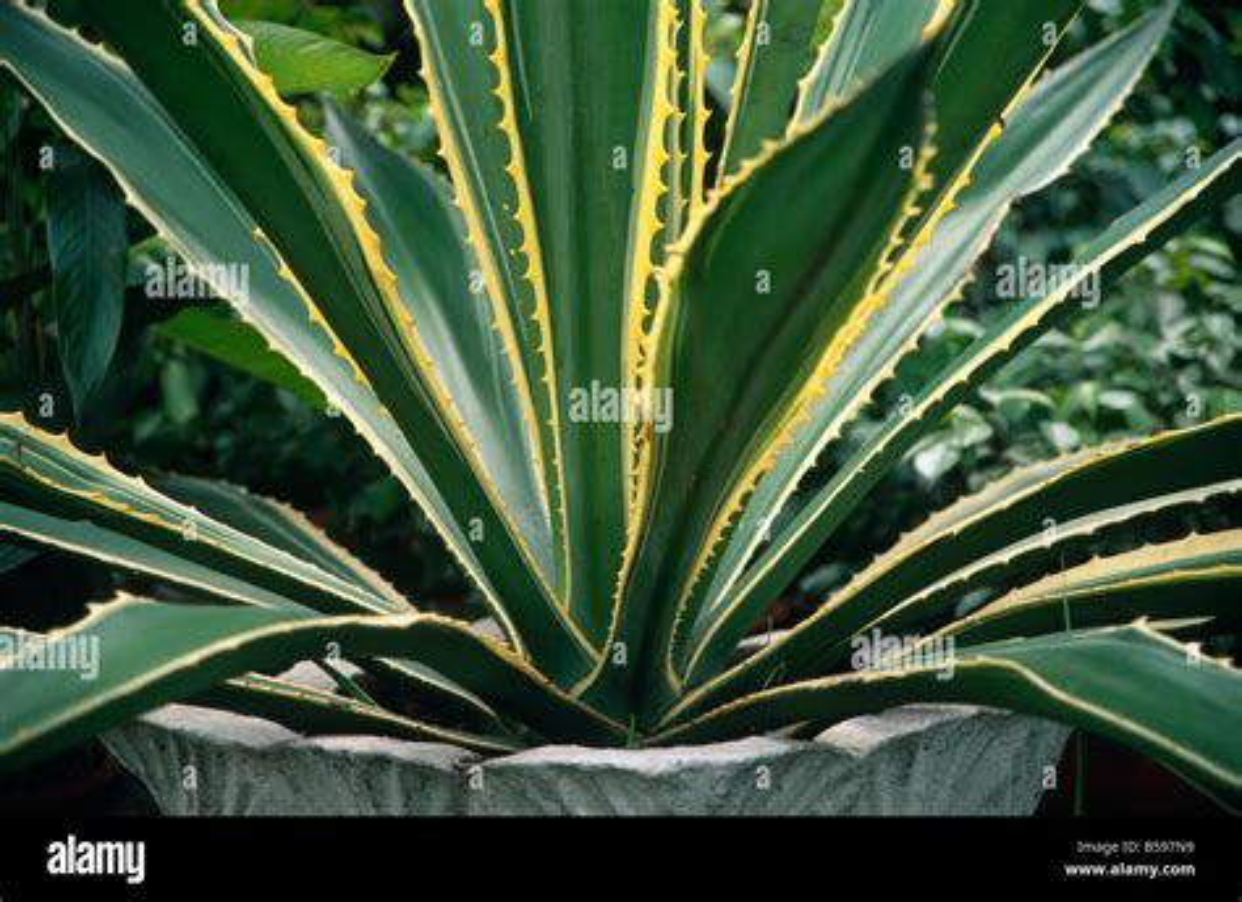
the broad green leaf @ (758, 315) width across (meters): 0.096
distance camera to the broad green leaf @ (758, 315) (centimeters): 137.4
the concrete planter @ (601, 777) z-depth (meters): 1.424
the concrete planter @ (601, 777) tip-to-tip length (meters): 0.551
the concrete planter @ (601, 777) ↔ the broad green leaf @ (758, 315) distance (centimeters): 27.5
